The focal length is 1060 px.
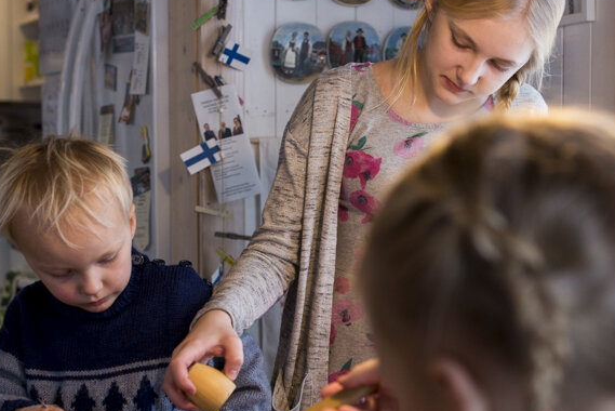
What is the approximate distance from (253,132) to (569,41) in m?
0.84

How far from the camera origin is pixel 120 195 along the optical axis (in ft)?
5.70

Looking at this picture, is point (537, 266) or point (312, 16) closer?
point (537, 266)

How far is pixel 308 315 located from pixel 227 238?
0.81 m

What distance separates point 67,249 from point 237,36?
1.23 m

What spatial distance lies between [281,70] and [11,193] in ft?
4.11

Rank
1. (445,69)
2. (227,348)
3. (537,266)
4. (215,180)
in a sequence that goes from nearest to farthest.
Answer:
(537,266)
(227,348)
(445,69)
(215,180)

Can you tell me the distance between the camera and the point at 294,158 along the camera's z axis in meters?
2.00

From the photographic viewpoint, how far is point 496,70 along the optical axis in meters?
1.91

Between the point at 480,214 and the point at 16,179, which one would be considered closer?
the point at 480,214

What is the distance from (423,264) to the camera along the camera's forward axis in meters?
0.65

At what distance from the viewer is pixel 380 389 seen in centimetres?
105

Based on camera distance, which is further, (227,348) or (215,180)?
(215,180)

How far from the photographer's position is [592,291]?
62 cm

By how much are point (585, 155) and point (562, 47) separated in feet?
6.26

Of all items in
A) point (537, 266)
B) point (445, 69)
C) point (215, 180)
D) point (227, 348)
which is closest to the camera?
point (537, 266)

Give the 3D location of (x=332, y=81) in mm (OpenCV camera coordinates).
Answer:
(47, -233, 2025)

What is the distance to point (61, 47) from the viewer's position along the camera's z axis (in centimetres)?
386

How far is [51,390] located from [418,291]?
4.02 ft

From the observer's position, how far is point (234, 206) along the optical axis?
111 inches

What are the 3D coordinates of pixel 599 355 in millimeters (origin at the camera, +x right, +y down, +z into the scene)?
(173, 89, 626)

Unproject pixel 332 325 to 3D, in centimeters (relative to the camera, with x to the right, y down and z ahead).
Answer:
(5, 23, 204)

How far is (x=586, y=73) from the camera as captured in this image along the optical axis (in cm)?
241
